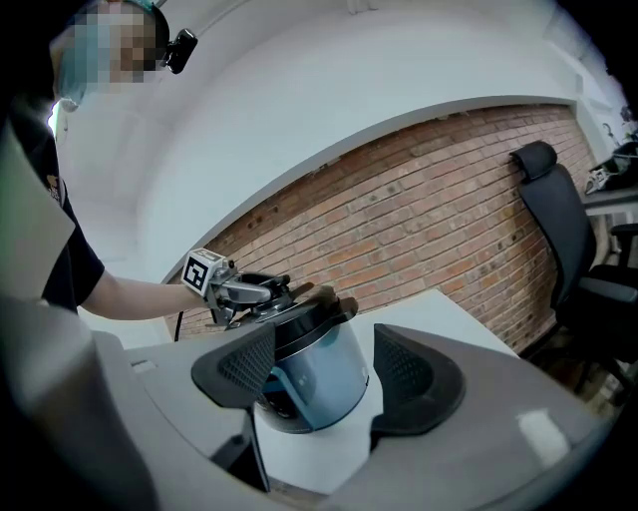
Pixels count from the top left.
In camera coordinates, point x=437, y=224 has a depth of 52 cm.
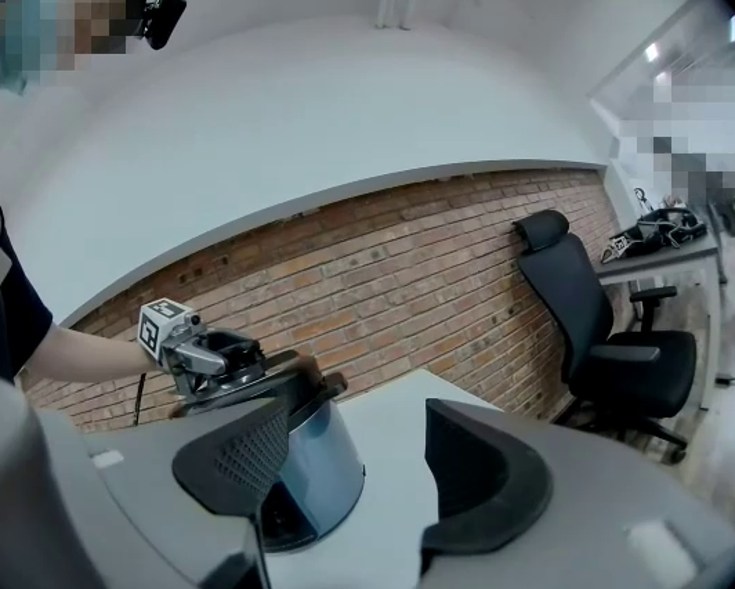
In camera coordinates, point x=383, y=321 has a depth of 73 cm.
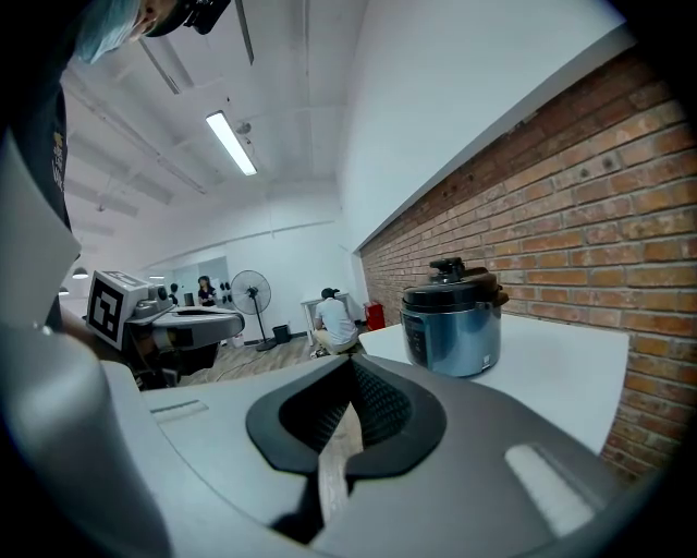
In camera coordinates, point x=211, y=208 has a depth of 276 cm.
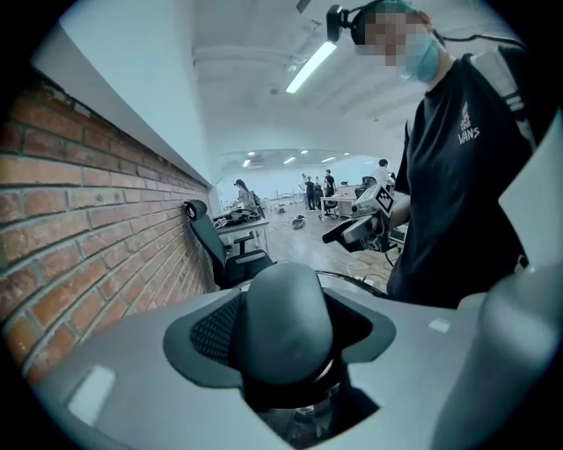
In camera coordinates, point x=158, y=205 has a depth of 56 cm.
